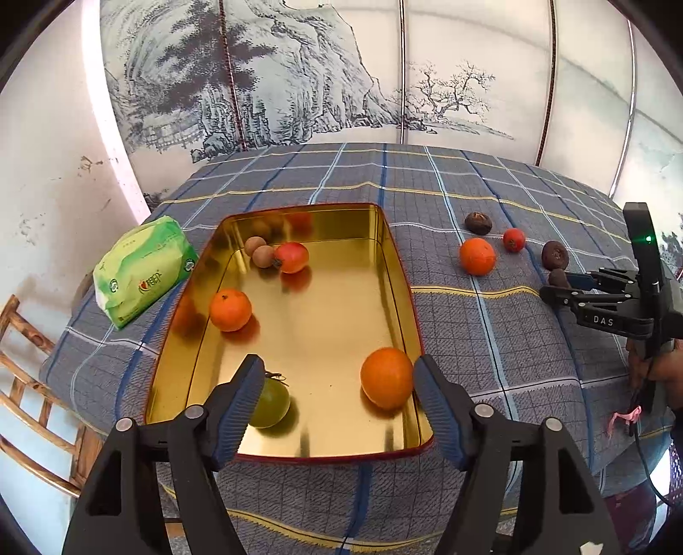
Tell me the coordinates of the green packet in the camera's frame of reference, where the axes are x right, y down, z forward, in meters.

[-0.203, -0.036, 0.232]

